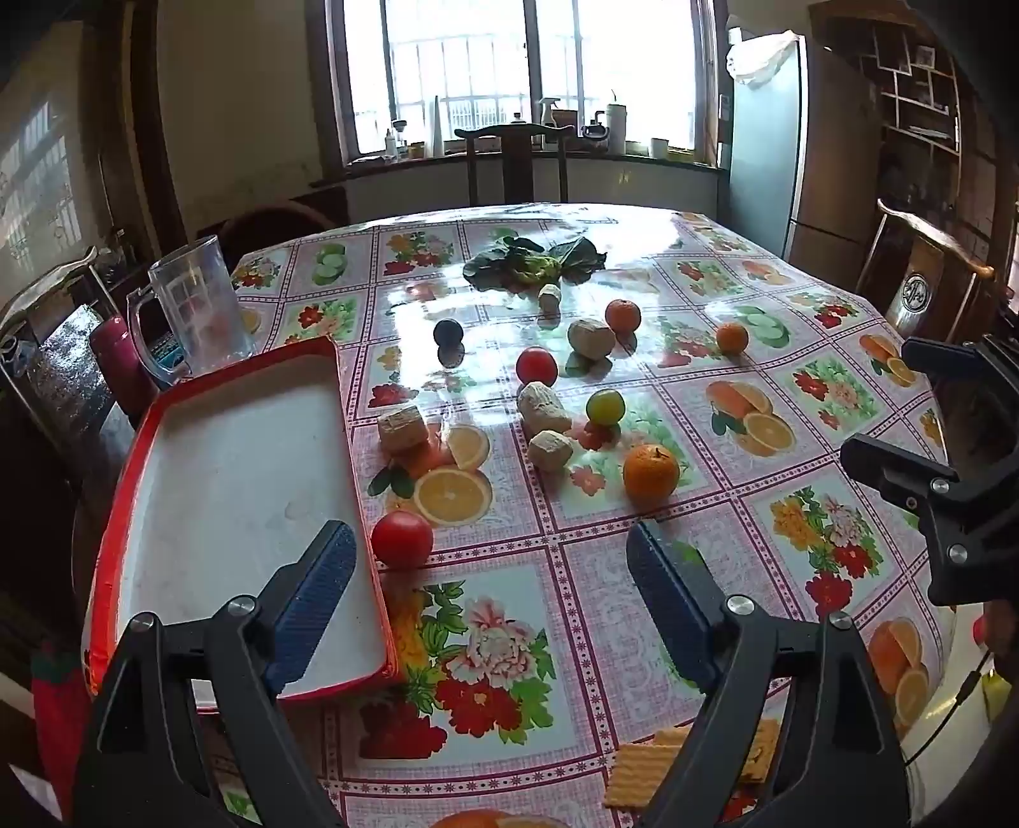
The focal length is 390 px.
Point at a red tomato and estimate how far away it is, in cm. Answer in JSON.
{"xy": [401, 539], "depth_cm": 18.7}
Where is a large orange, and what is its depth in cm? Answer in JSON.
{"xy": [649, 467], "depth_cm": 20.8}
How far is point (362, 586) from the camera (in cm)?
18.8
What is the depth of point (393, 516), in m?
0.20
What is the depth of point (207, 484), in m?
0.24
